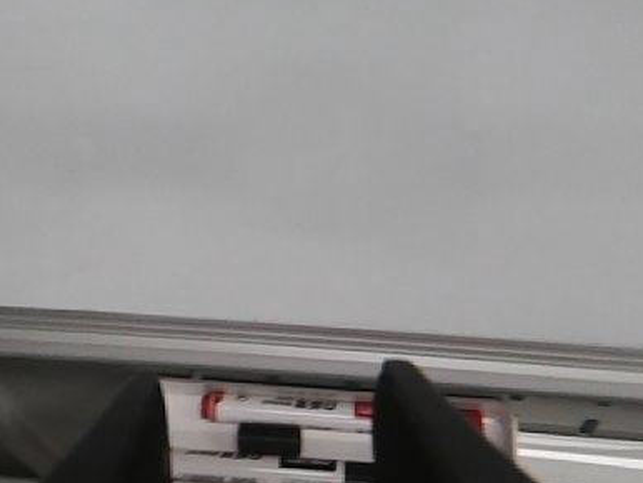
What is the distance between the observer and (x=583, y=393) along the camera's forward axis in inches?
10.79

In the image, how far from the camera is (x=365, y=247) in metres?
0.264

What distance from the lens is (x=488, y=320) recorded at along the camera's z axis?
0.895 feet

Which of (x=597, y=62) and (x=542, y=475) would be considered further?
(x=542, y=475)

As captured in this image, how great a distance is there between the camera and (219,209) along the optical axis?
0.263 m

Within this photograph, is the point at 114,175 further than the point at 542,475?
No

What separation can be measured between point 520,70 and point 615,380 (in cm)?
10.8

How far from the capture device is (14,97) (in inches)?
9.95

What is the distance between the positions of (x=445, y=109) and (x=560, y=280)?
0.068 m

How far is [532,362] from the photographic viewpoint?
27.6cm

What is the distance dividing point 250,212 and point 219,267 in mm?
24

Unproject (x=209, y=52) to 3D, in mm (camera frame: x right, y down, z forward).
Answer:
(-34, -56, 240)

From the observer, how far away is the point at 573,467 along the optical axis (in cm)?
42.8

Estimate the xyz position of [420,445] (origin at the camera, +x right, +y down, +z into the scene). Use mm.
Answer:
(11, 23, 93)

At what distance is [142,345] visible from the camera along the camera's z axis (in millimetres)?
288

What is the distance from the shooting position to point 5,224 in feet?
0.900

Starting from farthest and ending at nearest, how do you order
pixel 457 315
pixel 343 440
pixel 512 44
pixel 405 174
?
1. pixel 343 440
2. pixel 457 315
3. pixel 405 174
4. pixel 512 44

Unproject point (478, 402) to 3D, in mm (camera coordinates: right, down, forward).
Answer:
(77, 78, 409)

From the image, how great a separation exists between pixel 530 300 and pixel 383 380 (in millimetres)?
168

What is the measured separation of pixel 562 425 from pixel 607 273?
0.193 meters

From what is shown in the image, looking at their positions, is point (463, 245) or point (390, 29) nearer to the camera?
point (390, 29)

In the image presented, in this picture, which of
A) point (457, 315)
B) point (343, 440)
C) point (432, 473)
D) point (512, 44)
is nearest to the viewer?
point (432, 473)

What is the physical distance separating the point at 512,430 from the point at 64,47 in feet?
0.907
